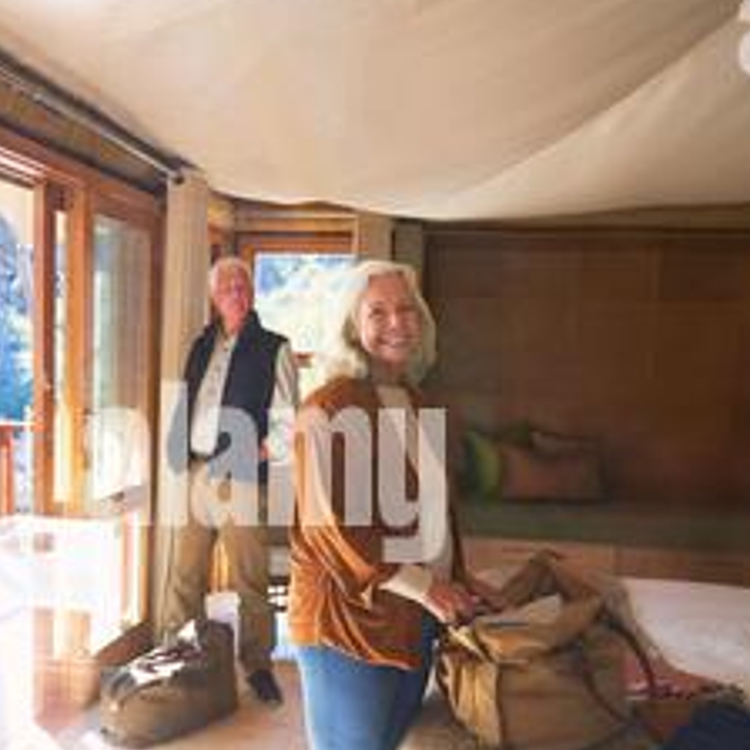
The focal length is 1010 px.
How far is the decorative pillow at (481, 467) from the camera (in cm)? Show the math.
Opposite edges: (483, 432), (483, 497)
Physical span ≈ 26.1 cm
Span in the image = 497 - 432 = 65 px
Distance from the camera = focal length · physical span / span in the image = 1010 · 26.1 / 65 = 405.6 cm
